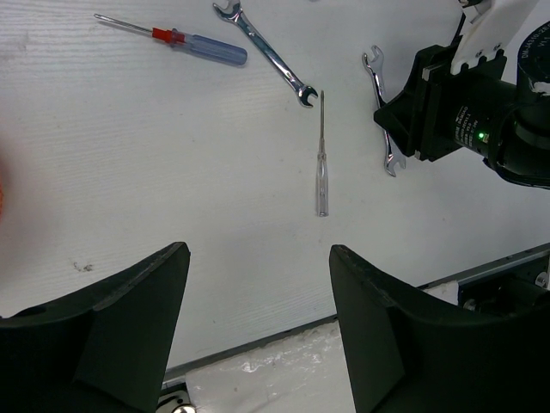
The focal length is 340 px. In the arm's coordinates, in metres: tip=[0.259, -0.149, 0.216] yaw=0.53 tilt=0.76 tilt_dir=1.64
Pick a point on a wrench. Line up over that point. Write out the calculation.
Wrench: at (232, 13)
Spot straight below the gripper: (188, 187)
Offset right in the picture ≈ 0.046 m
Offset up in the picture ≈ 0.159 m
Picture right, in the arm's axes = (cos(yaw), sin(yaw)) = (cos(0.53), sin(0.53)) = (0.863, 0.506)
Picture up, in the arm's axes = (-sin(yaw), cos(yaw)) = (-0.506, 0.863)
Move = offset right · picture right + offset up · picture up = 0.046 · (0.863, 0.506) + 0.159 · (-0.506, 0.863) = (-0.041, 0.160) m
Goal = tip + move = (0.259, -0.149) + (-0.041, 0.160) = (0.218, 0.011) m
Length of the move = √((-0.041)² + 0.160²) = 0.165 m
Already lined up (within 0.02 m)? 0.165 ≥ 0.02, so no
